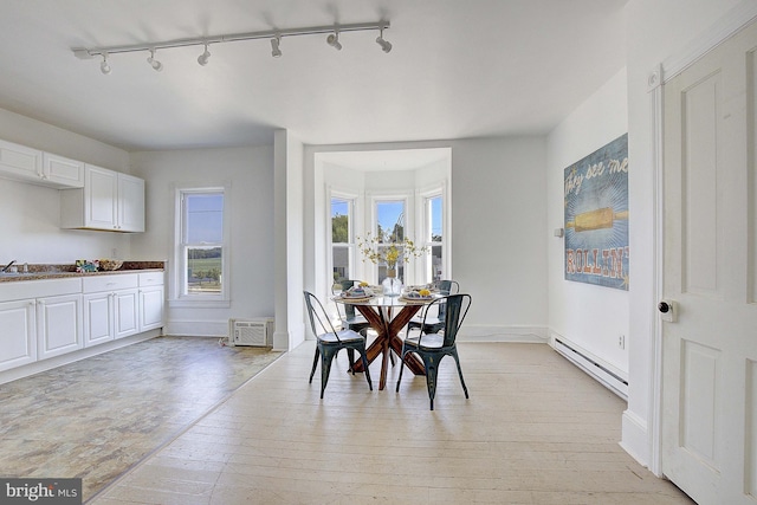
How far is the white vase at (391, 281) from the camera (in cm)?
357.3
